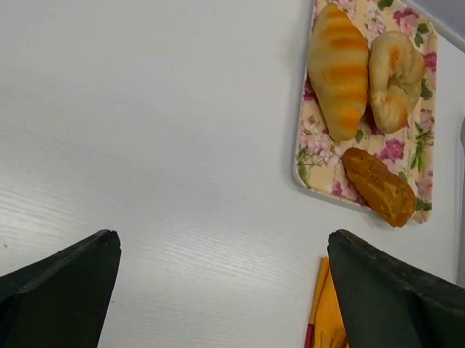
Question: After mirroring the image top-to-bottom, is the brown pastry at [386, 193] on the left or right side?
Answer: Right.

Question: A crop window starts centred on the image; to bring it closer to the brown pastry, should it slide left or right?
Answer: Right.

